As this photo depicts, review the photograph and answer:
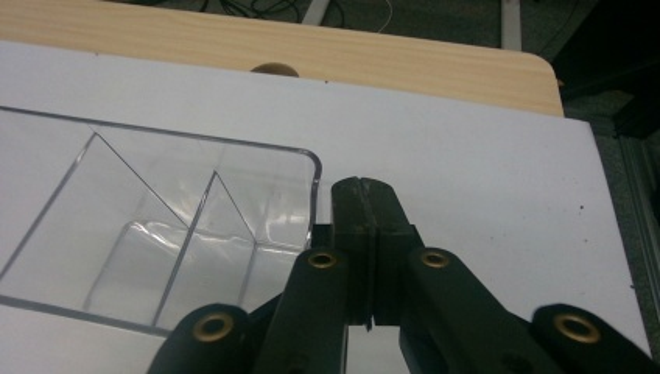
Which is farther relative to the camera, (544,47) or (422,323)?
(544,47)

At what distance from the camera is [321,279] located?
0.219 ft

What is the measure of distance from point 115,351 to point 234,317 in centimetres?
16.3

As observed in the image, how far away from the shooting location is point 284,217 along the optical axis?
20.9 cm

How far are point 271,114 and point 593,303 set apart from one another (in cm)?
23.2

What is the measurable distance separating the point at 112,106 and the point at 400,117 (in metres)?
0.220

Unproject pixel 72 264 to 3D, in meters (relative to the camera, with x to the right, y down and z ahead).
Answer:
(-0.152, 0.046, 0.198)

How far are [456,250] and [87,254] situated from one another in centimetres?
22.0

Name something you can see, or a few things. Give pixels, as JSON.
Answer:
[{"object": "clear divided organiser box", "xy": [156, 234]}]

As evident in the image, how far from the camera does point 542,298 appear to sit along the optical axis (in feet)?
0.612

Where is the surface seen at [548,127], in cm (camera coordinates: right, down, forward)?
(16.0, -4.3, 24.6)

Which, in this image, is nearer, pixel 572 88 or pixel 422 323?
pixel 422 323

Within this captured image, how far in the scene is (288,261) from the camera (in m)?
0.197

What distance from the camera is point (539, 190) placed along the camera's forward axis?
0.219 m

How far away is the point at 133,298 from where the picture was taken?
188 millimetres

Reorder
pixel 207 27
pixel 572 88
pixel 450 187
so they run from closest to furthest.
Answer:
pixel 450 187 < pixel 207 27 < pixel 572 88

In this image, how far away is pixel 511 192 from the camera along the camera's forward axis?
219 mm

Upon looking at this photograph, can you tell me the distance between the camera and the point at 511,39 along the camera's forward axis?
49.28 inches
